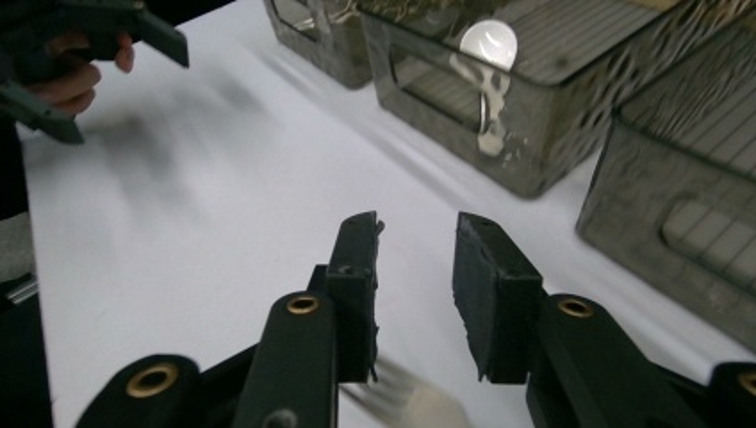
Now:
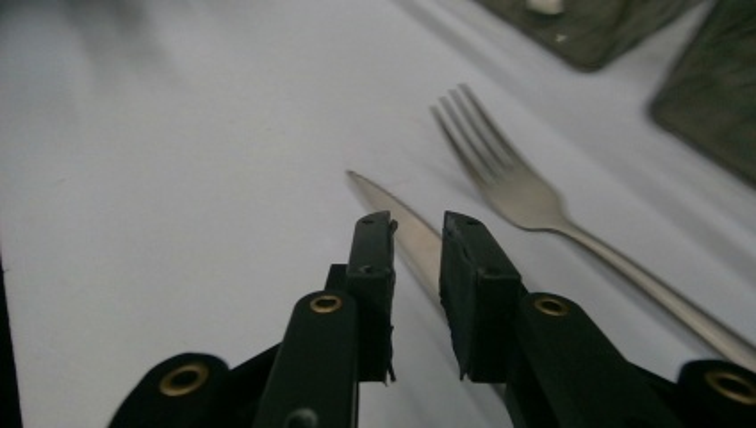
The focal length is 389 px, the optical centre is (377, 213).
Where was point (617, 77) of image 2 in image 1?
[552, 203]
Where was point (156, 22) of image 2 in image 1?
[181, 167]
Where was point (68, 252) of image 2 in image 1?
[109, 377]
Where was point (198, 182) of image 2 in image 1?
[221, 308]
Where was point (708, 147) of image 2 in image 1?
[624, 260]
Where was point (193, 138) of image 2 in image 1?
[215, 268]
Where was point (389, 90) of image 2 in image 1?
hidden
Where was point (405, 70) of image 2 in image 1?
[387, 203]
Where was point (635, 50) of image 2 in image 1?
[564, 180]
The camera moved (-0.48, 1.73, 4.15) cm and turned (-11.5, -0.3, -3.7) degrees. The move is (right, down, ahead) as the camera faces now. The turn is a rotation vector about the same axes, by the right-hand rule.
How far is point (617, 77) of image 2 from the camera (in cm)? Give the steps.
In image 1: (552, 203)
Lens distortion: small
Without the rotation = (552, 203) rotated by (11.5, 0.3, 3.7) degrees = (561, 135)
Parallax in y = 135 - 77 = 58 px
Pixels from centre = 135 - 213 = -78 px
Depth = (focal length * move down - pixels from centre * move ahead) / parallax = (389 * 1.73 - (-78) * 4.15) / 58 = (672.97 - (-323.7)) / 58 = 996.67 / 58 = 17.2 cm
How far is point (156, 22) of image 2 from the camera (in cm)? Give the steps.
In image 1: (181, 167)
Lens distortion: small
Without the rotation = (181, 167) rotated by (11.5, 0.3, 3.7) degrees = (180, 72)
Parallax in y = 72 - 22 = 50 px
Pixels from centre = 72 - 213 = -141 px
Depth = (focal length * move down - pixels from centre * move ahead) / parallax = (389 * 1.73 - (-141) * 4.15) / 50 = (672.97 - (-585.15)) / 50 = 1258.12 / 50 = 25.2 cm
